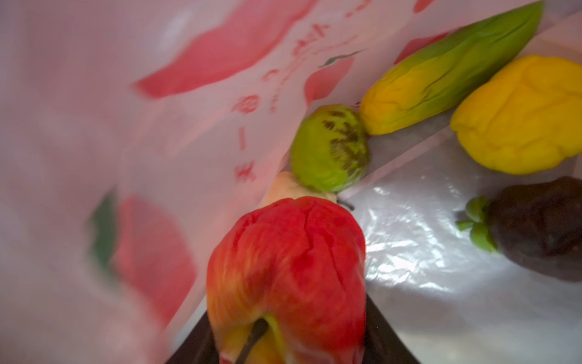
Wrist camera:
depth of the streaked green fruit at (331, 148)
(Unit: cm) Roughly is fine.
16 centimetres
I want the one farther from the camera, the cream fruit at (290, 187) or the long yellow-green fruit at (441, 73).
The cream fruit
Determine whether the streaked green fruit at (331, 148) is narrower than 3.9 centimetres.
No
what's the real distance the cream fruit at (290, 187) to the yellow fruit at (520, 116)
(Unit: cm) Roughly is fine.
17 centimetres
